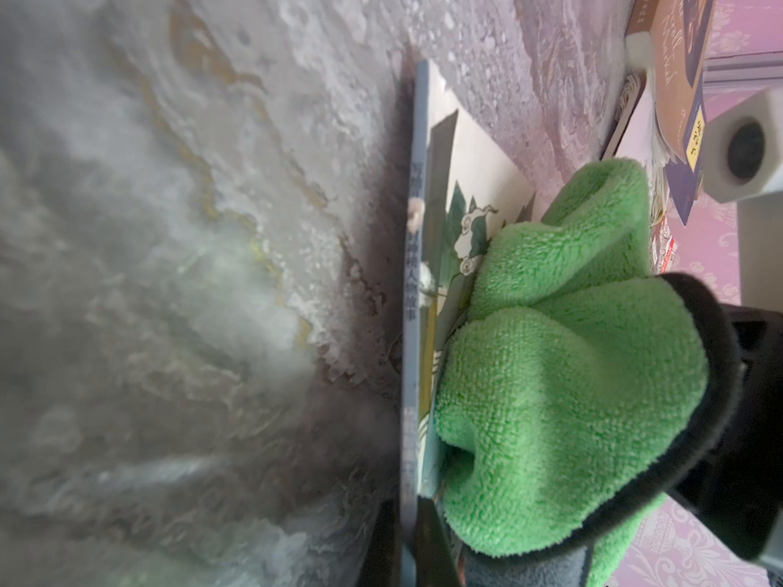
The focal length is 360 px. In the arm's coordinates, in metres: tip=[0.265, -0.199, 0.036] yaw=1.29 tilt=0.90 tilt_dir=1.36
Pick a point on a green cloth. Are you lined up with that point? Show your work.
Green cloth: pixel (575, 375)
Where the gripper would land if it went straight down: (350, 470)
Offset right in the picture ≈ 0.046 m
Offset up in the picture ≈ 0.027 m
Picture right, in the arm's axes = (cos(yaw), sin(yaw)) = (cos(1.29), sin(1.29)) = (0.277, 0.961)
Picture up, in the arm's axes = (-sin(yaw), cos(yaw)) = (-0.961, 0.277)
Move = offset right * picture right + offset up * picture up = 0.046 * (0.277, 0.961) + 0.027 * (-0.961, 0.277) = (-0.013, 0.052) m
New position = tip + move = (0.265, -0.199) + (-0.013, 0.052) = (0.252, -0.147) m
Distance to move = sqrt((-0.013)^2 + 0.052^2) = 0.054 m
Lined up (within 0.02 m)? 0.054 >= 0.02, so no
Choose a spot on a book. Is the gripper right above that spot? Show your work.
Book: pixel (469, 191)
Where the gripper would land if it went straight down: (350, 470)
Offset right in the picture ≈ 0.050 m
Offset up in the picture ≈ 0.073 m
Picture right, in the arm's axes = (cos(yaw), sin(yaw)) = (cos(1.29), sin(1.29)) = (0.277, 0.961)
Picture up, in the arm's axes = (-sin(yaw), cos(yaw)) = (-0.961, 0.277)
Move = offset right * picture right + offset up * picture up = 0.050 * (0.277, 0.961) + 0.073 * (-0.961, 0.277) = (-0.056, 0.068) m
New position = tip + move = (0.265, -0.199) + (-0.056, 0.068) = (0.209, -0.131) m
Distance to move = sqrt((-0.056)^2 + 0.068^2) = 0.088 m
Lined up (within 0.02 m)? 0.088 >= 0.02, so no
